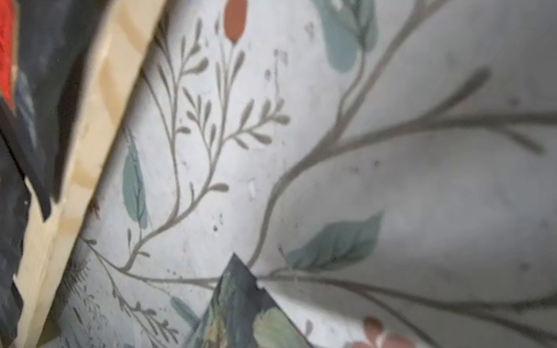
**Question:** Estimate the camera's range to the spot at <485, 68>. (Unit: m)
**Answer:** ~0.060 m.

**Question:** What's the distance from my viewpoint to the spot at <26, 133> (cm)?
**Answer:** ~10.8 cm.

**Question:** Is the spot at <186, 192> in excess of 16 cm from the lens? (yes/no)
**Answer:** No.

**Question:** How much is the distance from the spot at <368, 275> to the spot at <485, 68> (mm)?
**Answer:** ~42 mm.

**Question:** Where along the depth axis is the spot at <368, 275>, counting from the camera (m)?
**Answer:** ~0.086 m.

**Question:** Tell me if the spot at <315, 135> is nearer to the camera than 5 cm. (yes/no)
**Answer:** No.

